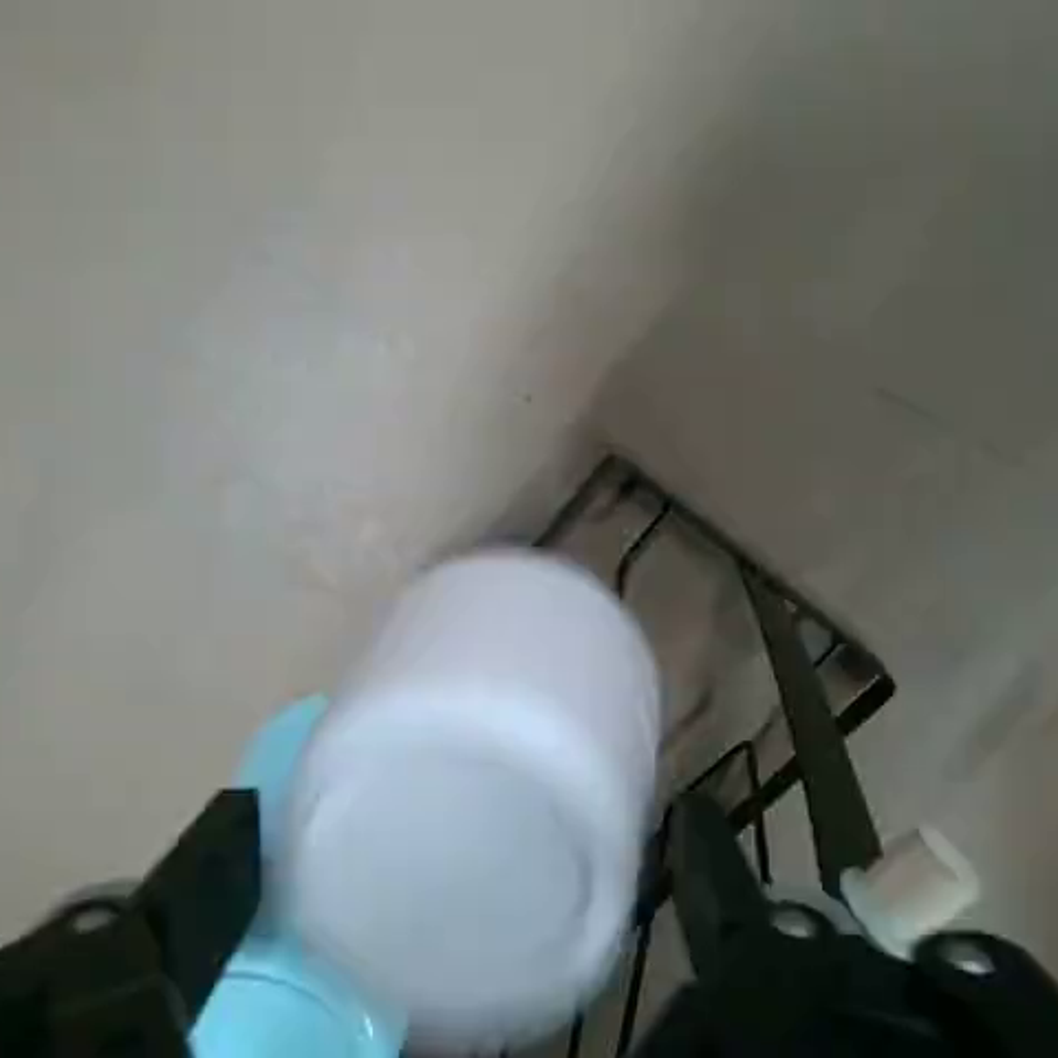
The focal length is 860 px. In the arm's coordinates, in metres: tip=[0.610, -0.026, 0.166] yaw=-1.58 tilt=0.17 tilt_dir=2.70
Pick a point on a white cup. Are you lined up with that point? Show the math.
White cup: pixel (477, 781)
Spot straight below the gripper: (472, 818)
Gap right in the picture ≈ 0.002 m
Gap up in the picture ≈ 0.010 m
Picture right, in the arm's axes = (cos(yaw), sin(yaw)) = (cos(-1.58), sin(-1.58)) = (-0.009, -1.000)
Picture up, in the arm's axes = (-sin(yaw), cos(yaw)) = (1.000, -0.009)
Move = gap right * picture right + gap up * picture up = 0.002 * (-0.009, -1.000) + 0.010 * (1.000, -0.009) = (0.010, -0.002) m
Goal = tip + move = (0.610, -0.026) + (0.010, -0.002) = (0.620, -0.028) m
Length of the move = sqrt(0.010^2 + (-0.002)^2) = 0.010 m
Lined up (within 0.02 m)? 0.010 < 0.02, so yes
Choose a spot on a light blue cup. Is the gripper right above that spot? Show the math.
Light blue cup: pixel (281, 1003)
Spot straight below the gripper: (472, 818)
Gap right in the picture ≈ -0.037 m
Gap up in the picture ≈ -0.038 m
Picture right, in the arm's axes = (cos(yaw), sin(yaw)) = (cos(-1.58), sin(-1.58)) = (-0.009, -1.000)
Picture up, in the arm's axes = (-sin(yaw), cos(yaw)) = (1.000, -0.009)
Move = gap right * picture right + gap up * picture up = -0.037 * (-0.009, -1.000) + (-0.038) * (1.000, -0.009) = (-0.038, 0.037) m
Goal = tip + move = (0.610, -0.026) + (-0.038, 0.037) = (0.572, 0.011) m
Length of the move = sqrt((-0.038)^2 + 0.037^2) = 0.053 m
Lined up (within 0.02 m)? 0.053 >= 0.02, so no
